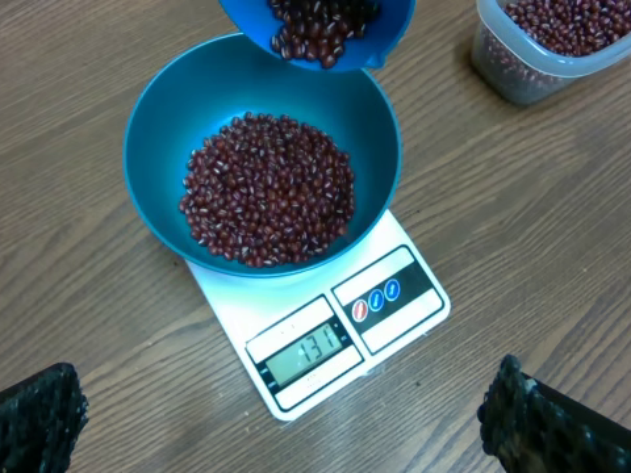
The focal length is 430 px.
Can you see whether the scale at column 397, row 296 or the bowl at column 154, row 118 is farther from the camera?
scale
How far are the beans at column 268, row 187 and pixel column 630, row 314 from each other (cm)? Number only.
29.9
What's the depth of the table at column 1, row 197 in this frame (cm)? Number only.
34.5
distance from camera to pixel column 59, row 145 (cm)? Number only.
36.4
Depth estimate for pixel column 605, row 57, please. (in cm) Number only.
33.4
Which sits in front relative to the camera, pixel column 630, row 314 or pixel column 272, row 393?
pixel column 272, row 393
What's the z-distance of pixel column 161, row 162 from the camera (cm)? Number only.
29.0
